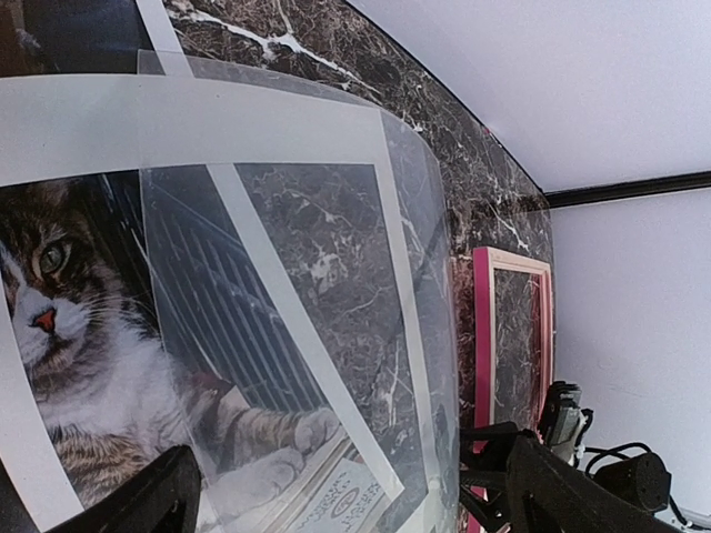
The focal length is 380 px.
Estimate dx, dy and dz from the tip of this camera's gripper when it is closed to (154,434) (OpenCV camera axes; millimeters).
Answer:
(-90, 23, 56)

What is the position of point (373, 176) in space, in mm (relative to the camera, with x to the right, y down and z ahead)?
(22, -72, 291)

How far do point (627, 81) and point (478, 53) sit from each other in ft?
0.722

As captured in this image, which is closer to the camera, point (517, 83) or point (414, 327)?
point (414, 327)

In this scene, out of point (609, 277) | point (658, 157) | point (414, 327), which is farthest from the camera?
point (609, 277)

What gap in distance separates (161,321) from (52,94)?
11.7cm

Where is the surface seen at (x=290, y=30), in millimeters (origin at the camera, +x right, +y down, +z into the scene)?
(-40, -170, 235)

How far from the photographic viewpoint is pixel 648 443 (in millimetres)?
605

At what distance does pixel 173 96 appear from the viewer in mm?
168

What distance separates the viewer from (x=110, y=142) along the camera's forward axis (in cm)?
14.4

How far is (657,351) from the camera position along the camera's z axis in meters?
0.634

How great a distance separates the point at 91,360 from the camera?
0.435 ft

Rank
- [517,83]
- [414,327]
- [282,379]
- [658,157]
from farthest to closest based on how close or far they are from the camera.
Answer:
[658,157] > [517,83] > [414,327] > [282,379]

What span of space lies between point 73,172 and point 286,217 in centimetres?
12.4

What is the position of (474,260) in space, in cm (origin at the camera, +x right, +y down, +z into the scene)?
(14.6, -0.9, 41.5)

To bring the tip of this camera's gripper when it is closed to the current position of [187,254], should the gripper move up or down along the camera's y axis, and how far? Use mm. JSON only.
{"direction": "up", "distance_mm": 60}

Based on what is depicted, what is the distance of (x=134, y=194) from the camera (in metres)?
0.153

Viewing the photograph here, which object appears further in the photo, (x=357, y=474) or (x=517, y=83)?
(x=517, y=83)

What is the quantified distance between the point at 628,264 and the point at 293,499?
33.90 inches

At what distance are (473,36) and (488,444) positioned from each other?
42.4 cm

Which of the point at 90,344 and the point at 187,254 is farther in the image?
the point at 187,254

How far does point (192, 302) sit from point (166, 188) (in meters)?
0.056

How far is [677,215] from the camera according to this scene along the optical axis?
0.635 meters

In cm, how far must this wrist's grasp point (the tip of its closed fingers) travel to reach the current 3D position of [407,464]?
24.1

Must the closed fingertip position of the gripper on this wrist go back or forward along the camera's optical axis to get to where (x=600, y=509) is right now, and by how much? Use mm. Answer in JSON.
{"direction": "back", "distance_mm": 39}

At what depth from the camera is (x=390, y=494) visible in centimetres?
26.5

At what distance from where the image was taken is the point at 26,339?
11.2 cm
